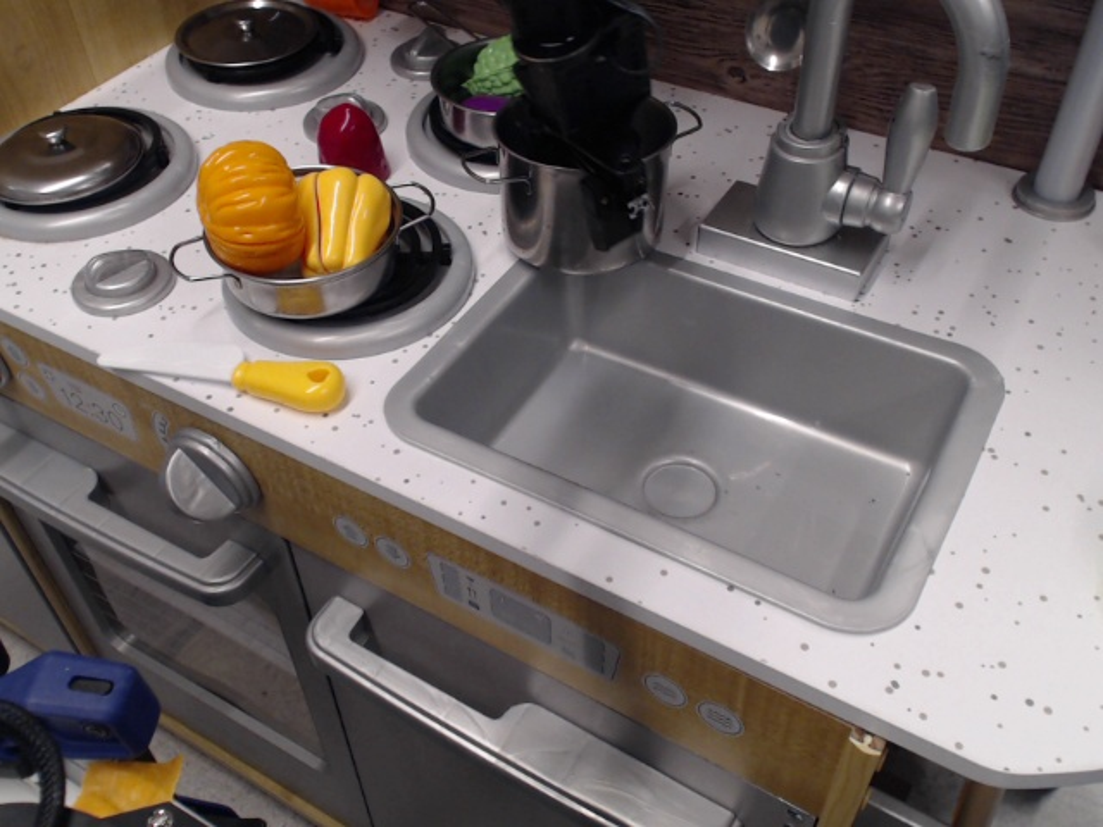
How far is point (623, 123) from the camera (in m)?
0.471
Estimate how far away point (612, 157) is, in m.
0.461
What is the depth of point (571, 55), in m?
0.433
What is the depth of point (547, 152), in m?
0.529
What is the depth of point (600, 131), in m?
0.470
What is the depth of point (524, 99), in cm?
51.0
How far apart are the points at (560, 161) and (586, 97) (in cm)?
8.0
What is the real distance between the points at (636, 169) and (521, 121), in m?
0.087
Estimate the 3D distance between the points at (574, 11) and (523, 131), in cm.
10.5
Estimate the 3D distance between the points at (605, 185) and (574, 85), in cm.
4.6
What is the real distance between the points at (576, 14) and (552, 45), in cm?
1.9
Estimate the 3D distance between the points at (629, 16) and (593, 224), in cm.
9.8
